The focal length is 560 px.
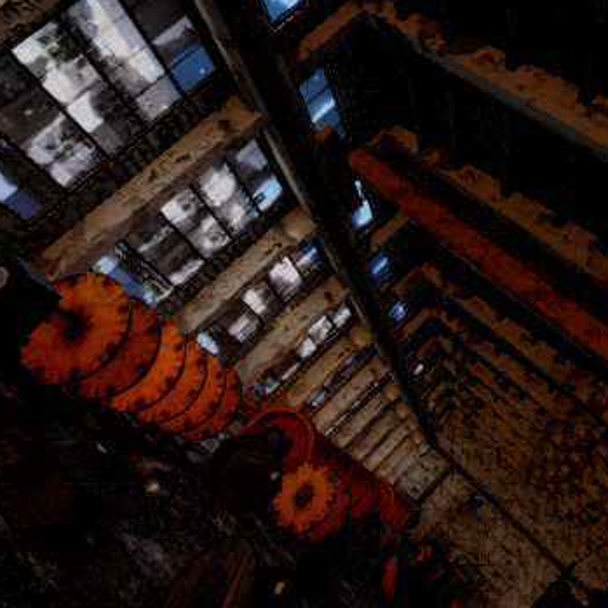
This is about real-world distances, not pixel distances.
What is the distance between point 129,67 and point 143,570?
30.2m

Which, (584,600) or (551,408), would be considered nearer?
(551,408)

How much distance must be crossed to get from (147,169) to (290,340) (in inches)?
351

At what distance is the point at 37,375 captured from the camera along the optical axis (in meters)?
9.42

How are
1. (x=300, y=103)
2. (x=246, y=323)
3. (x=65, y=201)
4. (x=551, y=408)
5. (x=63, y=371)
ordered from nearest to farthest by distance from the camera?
(x=63, y=371)
(x=65, y=201)
(x=300, y=103)
(x=551, y=408)
(x=246, y=323)

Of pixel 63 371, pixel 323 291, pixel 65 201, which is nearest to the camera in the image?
pixel 63 371

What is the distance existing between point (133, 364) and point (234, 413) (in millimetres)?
3587

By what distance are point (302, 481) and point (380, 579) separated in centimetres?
602

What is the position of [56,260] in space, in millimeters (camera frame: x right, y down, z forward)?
(-4995, -898, 12344)

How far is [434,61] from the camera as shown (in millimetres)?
12203

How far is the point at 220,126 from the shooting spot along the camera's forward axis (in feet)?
41.6

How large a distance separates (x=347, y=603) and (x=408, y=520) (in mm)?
29367

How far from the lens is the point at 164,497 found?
9.52m

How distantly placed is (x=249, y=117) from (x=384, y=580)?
15147mm

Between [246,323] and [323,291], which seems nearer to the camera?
[323,291]

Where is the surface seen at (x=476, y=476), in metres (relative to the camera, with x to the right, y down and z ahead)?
(14.67, 14.55, 45.42)

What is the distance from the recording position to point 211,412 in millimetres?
12246

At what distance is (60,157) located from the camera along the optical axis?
146ft

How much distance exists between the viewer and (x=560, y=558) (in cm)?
4109

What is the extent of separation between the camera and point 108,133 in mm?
34023

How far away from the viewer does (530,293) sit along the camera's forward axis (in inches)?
491

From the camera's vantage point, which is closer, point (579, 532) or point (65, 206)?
point (65, 206)

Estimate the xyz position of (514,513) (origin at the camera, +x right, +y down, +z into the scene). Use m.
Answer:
(17.24, 17.01, 43.40)
